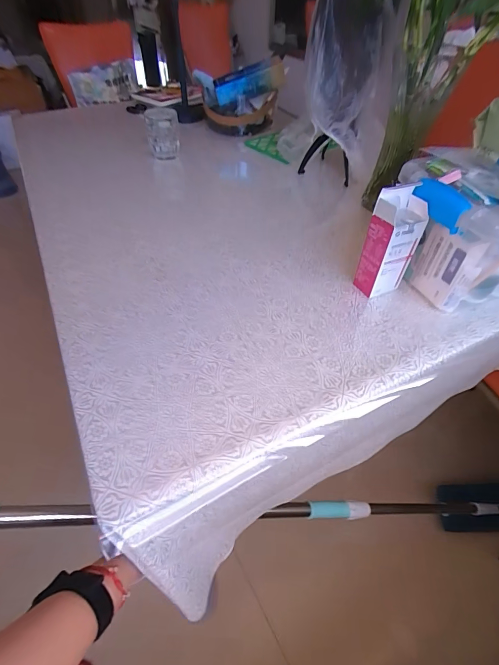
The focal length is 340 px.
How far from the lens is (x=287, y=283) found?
544 mm

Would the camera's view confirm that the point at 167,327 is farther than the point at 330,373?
Yes

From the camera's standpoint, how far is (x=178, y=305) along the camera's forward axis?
50.1 cm

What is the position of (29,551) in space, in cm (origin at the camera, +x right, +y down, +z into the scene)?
(-83.5, 83.1, 130.4)

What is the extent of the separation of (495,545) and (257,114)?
1340 mm

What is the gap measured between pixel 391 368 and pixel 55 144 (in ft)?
3.218

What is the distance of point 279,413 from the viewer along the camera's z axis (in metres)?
0.385

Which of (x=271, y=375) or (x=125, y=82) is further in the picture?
(x=125, y=82)

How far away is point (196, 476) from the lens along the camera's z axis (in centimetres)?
33.7

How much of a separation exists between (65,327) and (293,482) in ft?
1.268

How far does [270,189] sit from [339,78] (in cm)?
24.9

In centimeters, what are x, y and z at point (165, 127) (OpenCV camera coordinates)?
(-19.8, -48.5, 81.3)

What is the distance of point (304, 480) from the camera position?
0.511m

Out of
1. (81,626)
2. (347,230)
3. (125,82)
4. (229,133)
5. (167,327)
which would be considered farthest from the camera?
(125,82)

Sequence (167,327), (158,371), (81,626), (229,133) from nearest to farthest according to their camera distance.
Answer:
(81,626), (158,371), (167,327), (229,133)

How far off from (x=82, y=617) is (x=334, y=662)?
4.129ft

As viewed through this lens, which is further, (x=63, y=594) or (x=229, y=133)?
(x=229, y=133)

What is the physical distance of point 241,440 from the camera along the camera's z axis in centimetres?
36.1

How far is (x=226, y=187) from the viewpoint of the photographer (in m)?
0.884

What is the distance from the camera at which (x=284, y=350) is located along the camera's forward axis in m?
0.447

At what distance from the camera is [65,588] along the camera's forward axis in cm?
33.5

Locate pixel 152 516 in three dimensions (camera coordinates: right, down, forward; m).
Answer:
(-0.094, 0.180, 0.336)

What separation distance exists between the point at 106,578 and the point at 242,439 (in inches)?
7.69
